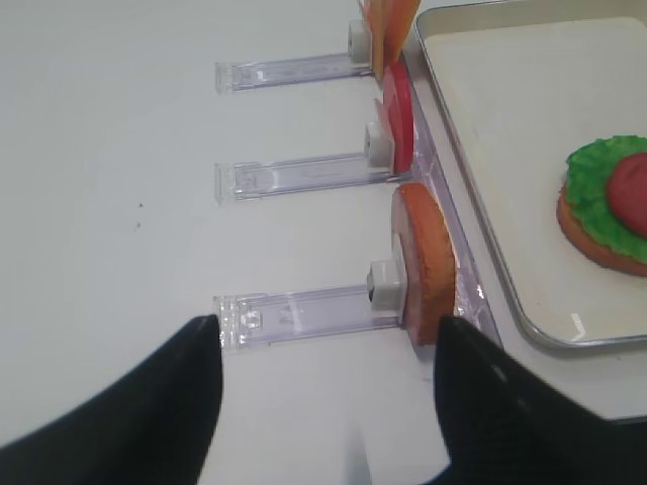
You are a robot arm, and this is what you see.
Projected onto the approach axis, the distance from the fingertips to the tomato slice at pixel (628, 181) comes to 23.8 cm.
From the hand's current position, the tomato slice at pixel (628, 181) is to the right.
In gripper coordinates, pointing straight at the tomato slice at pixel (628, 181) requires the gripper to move down.
